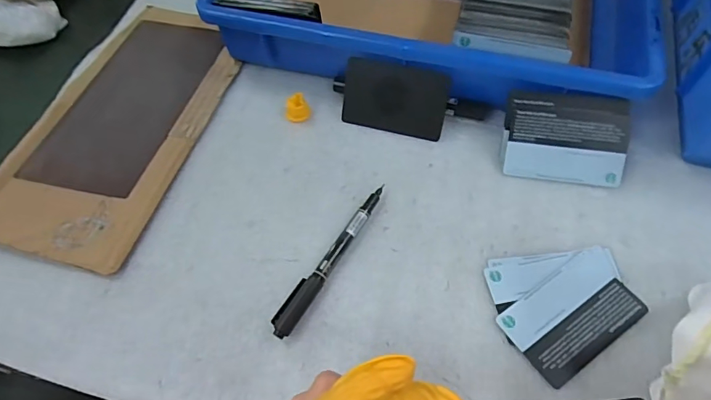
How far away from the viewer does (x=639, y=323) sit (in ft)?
0.97

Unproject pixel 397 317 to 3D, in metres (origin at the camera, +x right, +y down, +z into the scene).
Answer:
(0.028, 0.079, 0.308)

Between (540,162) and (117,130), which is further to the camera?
(117,130)

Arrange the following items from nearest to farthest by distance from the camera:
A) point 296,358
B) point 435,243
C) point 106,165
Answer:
1. point 296,358
2. point 435,243
3. point 106,165

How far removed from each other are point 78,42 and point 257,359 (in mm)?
372

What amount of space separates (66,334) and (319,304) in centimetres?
17.3

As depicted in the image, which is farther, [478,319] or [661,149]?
[661,149]

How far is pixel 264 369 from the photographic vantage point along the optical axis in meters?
0.30

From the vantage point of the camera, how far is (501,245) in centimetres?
33.0

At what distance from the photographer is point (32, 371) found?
0.30 metres

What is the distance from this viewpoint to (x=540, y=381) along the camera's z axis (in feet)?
0.93

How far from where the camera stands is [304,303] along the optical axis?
31.2 centimetres

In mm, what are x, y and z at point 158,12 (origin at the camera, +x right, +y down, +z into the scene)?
(-199, -189, 467)

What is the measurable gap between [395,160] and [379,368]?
0.21 meters

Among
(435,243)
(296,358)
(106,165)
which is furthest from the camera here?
(106,165)

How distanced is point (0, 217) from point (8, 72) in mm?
178

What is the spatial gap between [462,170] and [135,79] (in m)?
0.31

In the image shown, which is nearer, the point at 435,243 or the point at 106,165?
the point at 435,243

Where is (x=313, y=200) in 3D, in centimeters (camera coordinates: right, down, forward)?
(-3.2, 0.0, 35.6)

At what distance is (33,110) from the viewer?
0.41m

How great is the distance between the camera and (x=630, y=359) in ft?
0.94

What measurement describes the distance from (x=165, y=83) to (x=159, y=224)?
14.9cm

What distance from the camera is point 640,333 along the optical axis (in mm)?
293
